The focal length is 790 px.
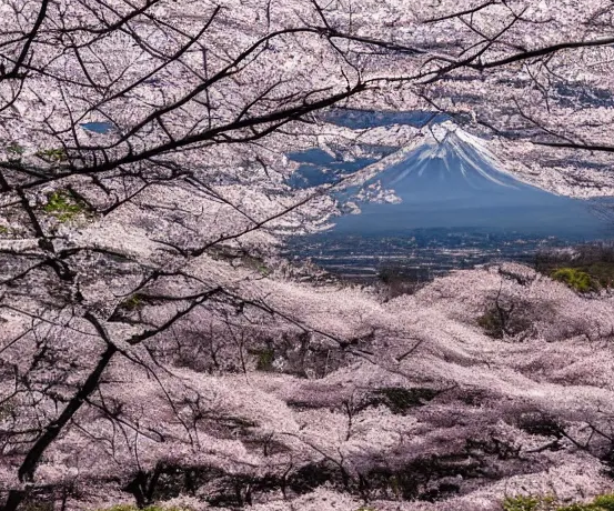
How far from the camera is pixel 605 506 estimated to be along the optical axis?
5587 mm

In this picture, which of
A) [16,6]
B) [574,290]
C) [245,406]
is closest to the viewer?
[16,6]

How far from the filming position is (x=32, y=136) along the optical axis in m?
4.31

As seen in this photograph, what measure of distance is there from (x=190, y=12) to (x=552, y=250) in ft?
42.7

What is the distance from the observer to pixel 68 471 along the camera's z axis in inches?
279

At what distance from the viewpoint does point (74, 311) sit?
15.6 ft

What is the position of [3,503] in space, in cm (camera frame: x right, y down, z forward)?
(-249, 204, 628)

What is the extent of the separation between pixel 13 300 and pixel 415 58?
2973mm

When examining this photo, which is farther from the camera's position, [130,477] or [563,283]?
[563,283]

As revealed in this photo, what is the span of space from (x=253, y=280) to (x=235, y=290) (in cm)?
35

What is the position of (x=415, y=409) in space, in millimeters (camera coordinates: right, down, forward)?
(1088, 1541, 7900)

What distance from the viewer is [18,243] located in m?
4.52

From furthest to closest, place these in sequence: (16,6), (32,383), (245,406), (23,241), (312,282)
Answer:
1. (312,282)
2. (245,406)
3. (32,383)
4. (23,241)
5. (16,6)

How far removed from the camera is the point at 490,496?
6793 millimetres

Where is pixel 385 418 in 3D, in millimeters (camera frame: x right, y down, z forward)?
(754, 1558, 7537)

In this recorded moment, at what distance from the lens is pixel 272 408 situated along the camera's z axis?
7.23 meters

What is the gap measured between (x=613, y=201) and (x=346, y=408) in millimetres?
3317

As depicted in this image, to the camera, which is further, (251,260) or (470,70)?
(251,260)

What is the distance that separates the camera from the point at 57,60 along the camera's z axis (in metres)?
4.31

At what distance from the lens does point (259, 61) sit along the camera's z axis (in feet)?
12.9

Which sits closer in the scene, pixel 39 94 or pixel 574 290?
pixel 39 94

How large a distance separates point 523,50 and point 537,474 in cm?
463

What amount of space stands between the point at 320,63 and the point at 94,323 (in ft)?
7.03
